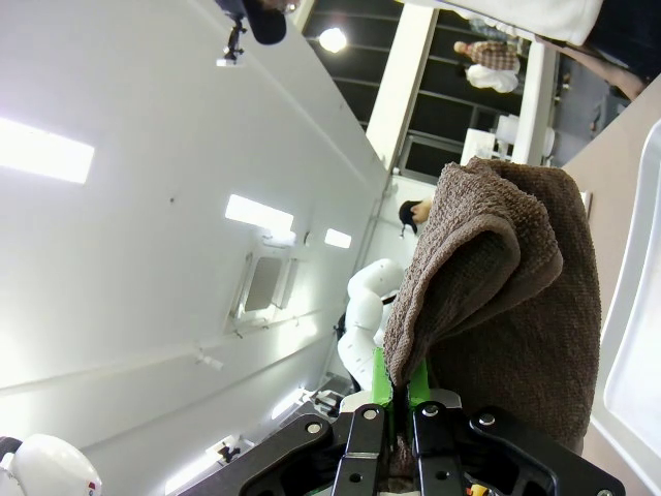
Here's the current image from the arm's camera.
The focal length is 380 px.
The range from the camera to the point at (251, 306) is 330 centimetres.
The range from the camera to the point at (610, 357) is 34 centimetres.
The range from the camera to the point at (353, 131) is 441 centimetres.
